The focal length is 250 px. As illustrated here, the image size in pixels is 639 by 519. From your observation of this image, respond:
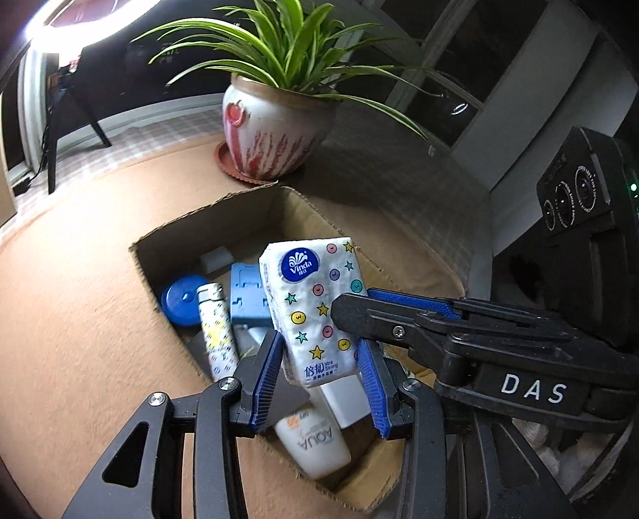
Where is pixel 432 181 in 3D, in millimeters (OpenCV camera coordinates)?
(337, -277, 655)

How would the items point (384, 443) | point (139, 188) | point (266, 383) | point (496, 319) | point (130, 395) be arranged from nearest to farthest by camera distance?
1. point (266, 383)
2. point (496, 319)
3. point (130, 395)
4. point (384, 443)
5. point (139, 188)

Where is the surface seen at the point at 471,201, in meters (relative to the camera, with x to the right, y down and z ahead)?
(0.534, -0.253, 0.733)

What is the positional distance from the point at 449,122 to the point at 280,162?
4.396 feet

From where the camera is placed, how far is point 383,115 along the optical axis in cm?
102.4

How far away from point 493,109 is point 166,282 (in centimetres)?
157.9

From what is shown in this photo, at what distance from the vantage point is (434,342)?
7.5 centimetres

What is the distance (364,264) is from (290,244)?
0.398 ft

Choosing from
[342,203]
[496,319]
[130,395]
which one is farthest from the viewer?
[342,203]

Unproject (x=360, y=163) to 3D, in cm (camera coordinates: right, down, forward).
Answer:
(8.9, -24.7, 51.2)

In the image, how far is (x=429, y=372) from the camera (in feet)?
0.739

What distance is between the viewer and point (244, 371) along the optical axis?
0.281 ft

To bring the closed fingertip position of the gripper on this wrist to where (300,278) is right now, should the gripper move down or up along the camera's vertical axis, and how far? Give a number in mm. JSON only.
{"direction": "up", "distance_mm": 32}

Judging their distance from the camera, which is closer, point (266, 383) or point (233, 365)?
point (266, 383)

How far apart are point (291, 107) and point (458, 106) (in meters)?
1.364

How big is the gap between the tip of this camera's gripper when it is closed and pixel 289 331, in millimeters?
26

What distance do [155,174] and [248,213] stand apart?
18.5cm

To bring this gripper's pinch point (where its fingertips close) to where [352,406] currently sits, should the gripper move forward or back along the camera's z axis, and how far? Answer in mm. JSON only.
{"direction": "forward", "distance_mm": 44}

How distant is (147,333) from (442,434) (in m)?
0.221

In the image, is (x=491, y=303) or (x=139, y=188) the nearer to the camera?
(x=491, y=303)

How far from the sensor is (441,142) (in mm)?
1155

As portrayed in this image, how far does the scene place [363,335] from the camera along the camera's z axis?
10.7cm

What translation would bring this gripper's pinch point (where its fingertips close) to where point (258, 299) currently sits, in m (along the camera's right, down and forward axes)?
(-0.051, -0.013, 0.065)

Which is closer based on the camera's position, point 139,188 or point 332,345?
point 332,345

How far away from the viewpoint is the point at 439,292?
1.151ft

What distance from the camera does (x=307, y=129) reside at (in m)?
0.262

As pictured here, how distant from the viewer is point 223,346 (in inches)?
6.49
